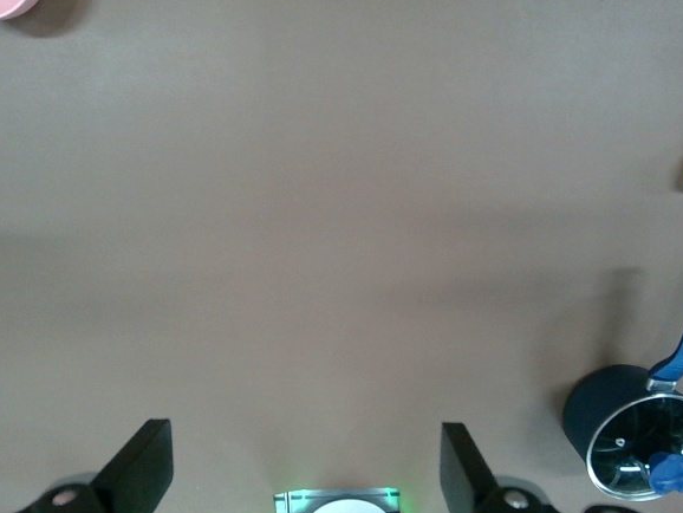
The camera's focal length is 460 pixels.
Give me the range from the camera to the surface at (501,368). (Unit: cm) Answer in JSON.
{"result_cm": 65.0}
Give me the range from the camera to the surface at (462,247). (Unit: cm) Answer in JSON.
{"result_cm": 59.3}
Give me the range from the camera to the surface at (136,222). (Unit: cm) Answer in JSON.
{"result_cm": 56.8}
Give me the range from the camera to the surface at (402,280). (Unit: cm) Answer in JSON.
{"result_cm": 60.4}
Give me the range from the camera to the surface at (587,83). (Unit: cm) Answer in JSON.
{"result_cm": 53.8}
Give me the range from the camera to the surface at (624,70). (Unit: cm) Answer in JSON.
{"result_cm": 53.4}
